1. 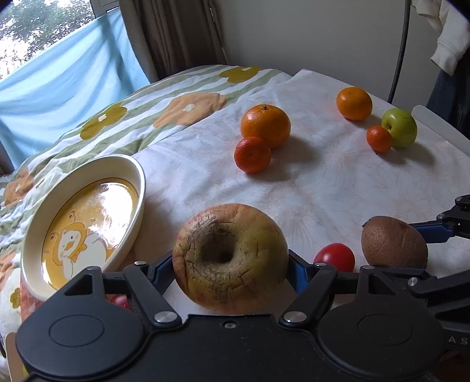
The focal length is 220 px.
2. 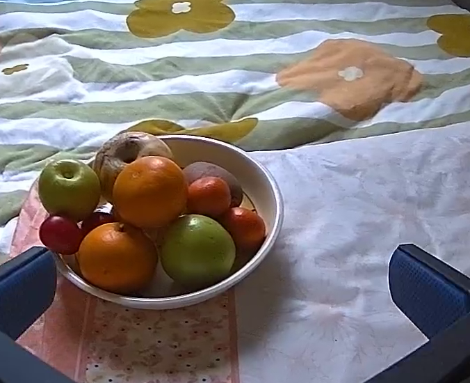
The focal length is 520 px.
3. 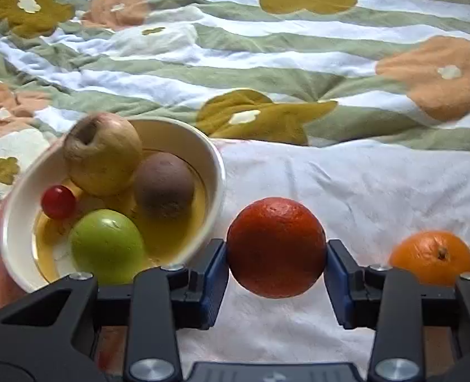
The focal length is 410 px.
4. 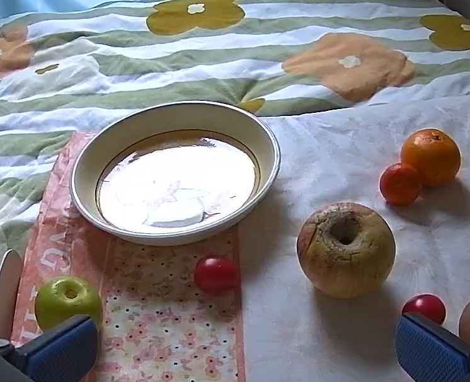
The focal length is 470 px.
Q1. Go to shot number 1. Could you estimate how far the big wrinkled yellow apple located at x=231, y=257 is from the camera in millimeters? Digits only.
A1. 116

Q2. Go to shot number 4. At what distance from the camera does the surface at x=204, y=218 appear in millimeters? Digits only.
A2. 418

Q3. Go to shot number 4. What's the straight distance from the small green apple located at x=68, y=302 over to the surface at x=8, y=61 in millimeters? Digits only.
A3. 1067

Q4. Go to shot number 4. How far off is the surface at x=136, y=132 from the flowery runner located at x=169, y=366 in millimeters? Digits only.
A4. 272

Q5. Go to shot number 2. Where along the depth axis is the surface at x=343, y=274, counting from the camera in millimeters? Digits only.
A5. 414

